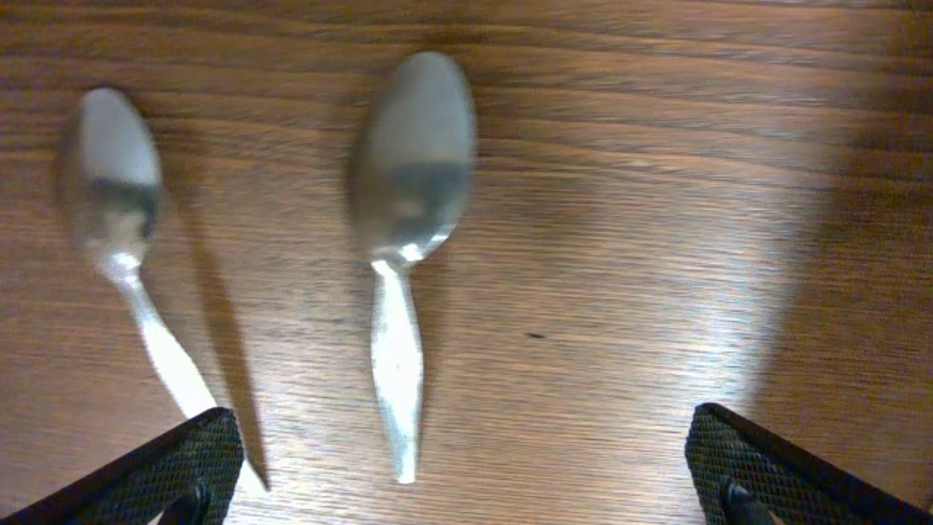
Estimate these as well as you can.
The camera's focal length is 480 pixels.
(1) What is the depth gap between the gripper fingertips and the metal spoon at (111, 177), along the approach direction only?
Solution: 40 mm.
(2) how far left or right do the fingers have to go to be in line with the metal spoon at (111, 177)
Solution: Left: 86 mm.
